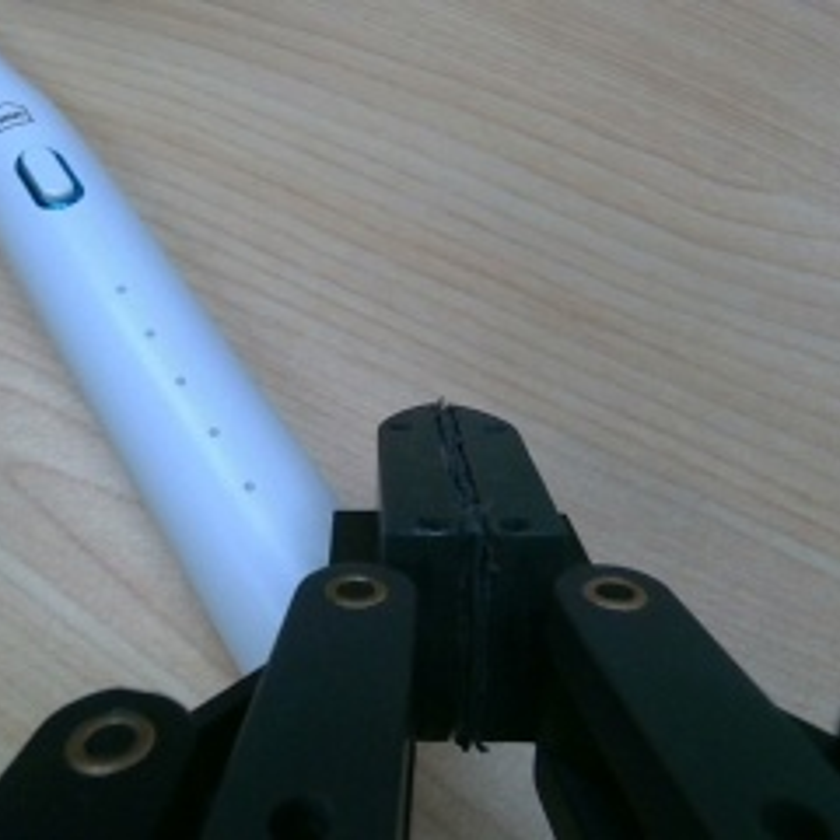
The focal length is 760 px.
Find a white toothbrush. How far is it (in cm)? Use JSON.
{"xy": [236, 495], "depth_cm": 9.5}
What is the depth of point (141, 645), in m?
0.12
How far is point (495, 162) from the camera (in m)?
0.17
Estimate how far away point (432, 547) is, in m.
0.08
